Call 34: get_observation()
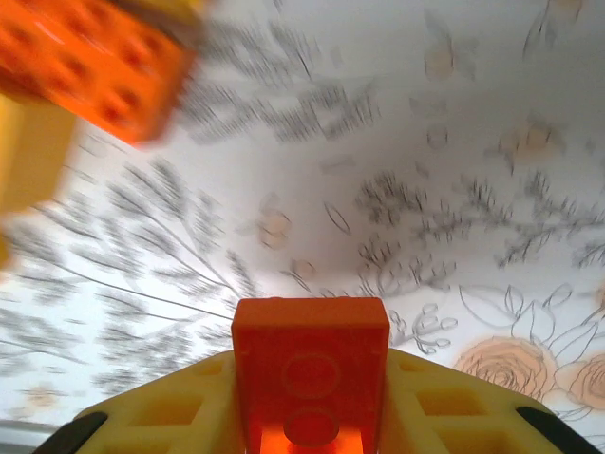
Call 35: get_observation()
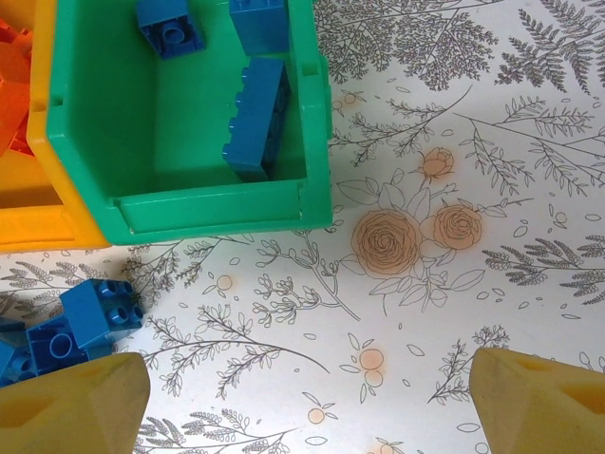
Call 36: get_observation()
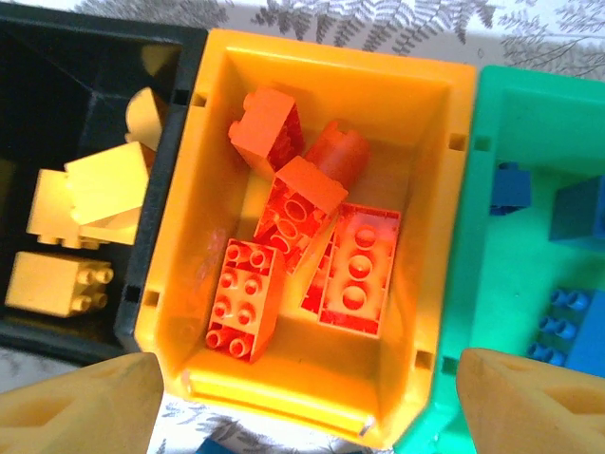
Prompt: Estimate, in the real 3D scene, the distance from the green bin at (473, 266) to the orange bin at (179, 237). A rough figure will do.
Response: 120 mm

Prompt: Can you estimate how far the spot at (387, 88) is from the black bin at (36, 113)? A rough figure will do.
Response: 199 mm

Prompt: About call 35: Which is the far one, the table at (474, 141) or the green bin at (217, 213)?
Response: the table

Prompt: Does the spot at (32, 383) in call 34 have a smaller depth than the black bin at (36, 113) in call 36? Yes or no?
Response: yes

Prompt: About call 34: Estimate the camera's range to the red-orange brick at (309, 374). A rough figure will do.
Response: 75 mm

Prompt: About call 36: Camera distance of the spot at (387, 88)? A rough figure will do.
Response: 167 mm

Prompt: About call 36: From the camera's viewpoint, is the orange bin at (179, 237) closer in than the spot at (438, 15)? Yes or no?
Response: yes

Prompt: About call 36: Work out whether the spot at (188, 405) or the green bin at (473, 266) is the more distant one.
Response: the spot at (188, 405)

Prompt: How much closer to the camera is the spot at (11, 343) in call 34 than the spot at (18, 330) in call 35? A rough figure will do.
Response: 62 mm

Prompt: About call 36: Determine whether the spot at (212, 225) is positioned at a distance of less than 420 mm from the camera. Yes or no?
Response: yes

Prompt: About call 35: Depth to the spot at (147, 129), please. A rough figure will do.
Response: 230 mm

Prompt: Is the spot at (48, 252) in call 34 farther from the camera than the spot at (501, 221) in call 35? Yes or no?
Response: no

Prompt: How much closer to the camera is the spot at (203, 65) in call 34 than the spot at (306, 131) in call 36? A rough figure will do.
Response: 104 mm

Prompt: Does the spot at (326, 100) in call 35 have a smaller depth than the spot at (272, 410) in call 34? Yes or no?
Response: no

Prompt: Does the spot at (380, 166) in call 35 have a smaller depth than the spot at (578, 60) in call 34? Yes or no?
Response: no

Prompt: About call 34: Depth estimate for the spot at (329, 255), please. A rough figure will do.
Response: 134 mm

